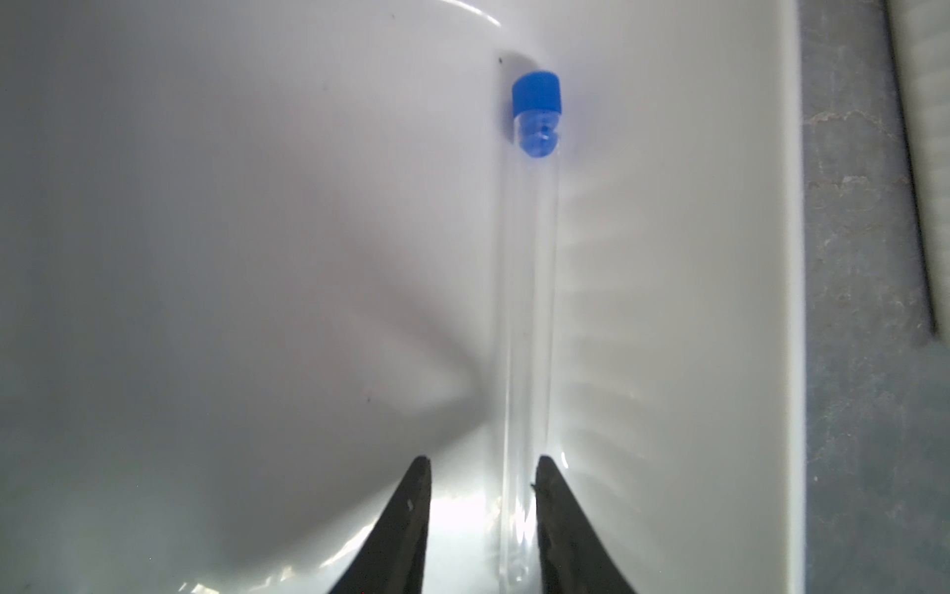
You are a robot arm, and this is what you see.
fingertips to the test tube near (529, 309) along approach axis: 0.038 metres
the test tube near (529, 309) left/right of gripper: right
